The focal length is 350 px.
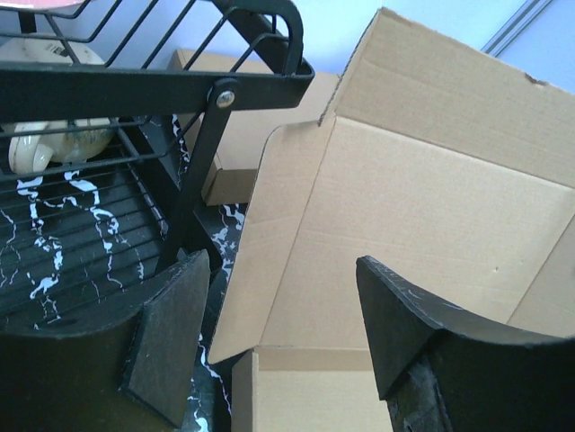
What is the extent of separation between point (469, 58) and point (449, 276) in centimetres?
17.3

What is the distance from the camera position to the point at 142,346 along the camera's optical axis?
0.079m

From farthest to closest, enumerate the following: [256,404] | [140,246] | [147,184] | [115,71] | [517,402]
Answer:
[147,184], [140,246], [256,404], [115,71], [517,402]

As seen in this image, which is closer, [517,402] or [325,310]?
[517,402]

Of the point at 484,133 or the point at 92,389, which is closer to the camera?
the point at 92,389

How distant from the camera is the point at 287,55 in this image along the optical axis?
146 mm

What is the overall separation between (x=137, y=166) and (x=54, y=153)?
76 millimetres

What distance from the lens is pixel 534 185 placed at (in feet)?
0.884

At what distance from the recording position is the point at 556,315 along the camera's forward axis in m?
0.315

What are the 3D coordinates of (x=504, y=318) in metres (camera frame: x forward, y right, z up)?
(0.340, 0.212, -0.097)

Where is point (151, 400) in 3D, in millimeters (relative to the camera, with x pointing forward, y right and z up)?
(85, -34, -44)

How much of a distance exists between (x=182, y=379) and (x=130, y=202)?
28.5 centimetres

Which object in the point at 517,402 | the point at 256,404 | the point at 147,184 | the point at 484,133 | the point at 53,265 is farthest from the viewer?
the point at 147,184

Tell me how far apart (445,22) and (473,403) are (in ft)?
2.273

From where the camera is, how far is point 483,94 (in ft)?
0.695

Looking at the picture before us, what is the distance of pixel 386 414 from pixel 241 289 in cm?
23.8

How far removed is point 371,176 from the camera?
0.227 m

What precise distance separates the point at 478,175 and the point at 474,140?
0.030 metres

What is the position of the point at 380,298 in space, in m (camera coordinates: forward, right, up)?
(0.109, 0.029, -0.025)

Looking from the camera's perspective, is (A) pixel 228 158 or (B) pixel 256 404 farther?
(A) pixel 228 158

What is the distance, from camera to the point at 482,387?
0.055 metres

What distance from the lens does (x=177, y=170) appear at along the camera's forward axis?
403mm

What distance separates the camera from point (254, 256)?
0.213m
